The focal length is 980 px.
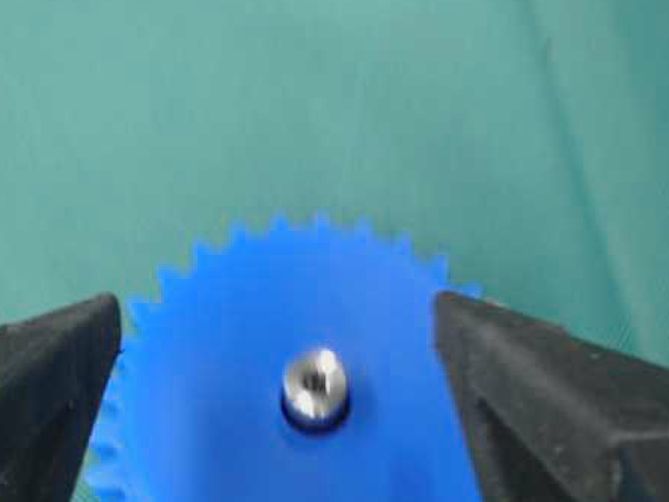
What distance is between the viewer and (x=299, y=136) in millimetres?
206

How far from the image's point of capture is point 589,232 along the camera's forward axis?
0.649 ft

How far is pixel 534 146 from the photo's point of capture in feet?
0.675

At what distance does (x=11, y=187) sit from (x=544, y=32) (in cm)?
11.9

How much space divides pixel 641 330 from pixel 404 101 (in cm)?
6.7

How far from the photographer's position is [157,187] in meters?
0.200

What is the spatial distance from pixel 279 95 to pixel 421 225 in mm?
42

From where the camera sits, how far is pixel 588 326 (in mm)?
190

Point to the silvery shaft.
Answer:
(317,382)

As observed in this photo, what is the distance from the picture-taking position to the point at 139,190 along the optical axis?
0.657 ft

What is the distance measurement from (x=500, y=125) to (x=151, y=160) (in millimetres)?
73

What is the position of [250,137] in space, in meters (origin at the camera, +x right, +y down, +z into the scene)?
(-0.018, -0.024, 0.205)

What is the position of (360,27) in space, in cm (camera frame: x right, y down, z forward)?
(0.6, -4.9, 21.7)

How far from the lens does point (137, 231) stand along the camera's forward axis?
196 mm

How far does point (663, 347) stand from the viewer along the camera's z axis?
0.189 meters
